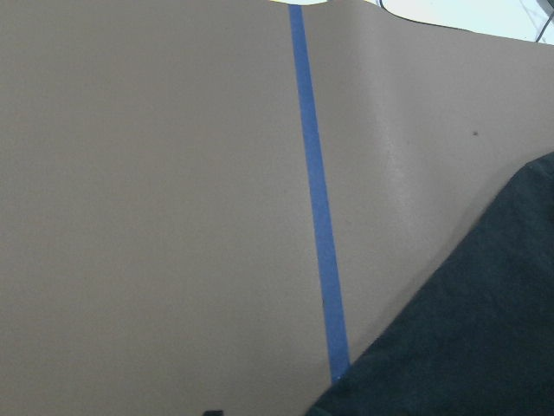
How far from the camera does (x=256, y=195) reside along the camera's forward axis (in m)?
0.220

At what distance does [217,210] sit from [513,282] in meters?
0.164

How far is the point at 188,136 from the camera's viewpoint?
0.231 metres

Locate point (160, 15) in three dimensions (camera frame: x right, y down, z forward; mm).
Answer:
(-81, -135, 278)

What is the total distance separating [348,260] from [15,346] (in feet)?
0.504

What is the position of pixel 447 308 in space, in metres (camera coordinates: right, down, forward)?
(0.085, 0.049, 0.202)

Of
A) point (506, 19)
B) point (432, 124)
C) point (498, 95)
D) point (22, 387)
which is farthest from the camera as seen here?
point (506, 19)

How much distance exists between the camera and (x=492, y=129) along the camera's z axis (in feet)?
0.940

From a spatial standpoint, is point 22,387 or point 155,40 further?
point 155,40

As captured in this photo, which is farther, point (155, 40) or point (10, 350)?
point (155, 40)

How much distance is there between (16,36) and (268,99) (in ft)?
0.518

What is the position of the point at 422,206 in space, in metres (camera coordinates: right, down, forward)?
(0.086, -0.002, 0.238)

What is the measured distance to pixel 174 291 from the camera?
18.5cm

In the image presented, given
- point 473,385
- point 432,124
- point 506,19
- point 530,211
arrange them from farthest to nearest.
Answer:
point 506,19 > point 432,124 > point 530,211 > point 473,385

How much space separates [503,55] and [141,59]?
0.954ft

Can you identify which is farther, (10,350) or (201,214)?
(201,214)

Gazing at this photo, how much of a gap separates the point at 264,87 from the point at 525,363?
0.696ft

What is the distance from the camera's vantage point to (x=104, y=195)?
0.202 meters

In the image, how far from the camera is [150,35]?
26.6 cm

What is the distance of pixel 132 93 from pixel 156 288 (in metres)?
0.122

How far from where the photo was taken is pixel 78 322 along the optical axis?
6.71 inches

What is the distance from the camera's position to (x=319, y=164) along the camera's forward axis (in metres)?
0.239

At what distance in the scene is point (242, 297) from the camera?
0.189 meters
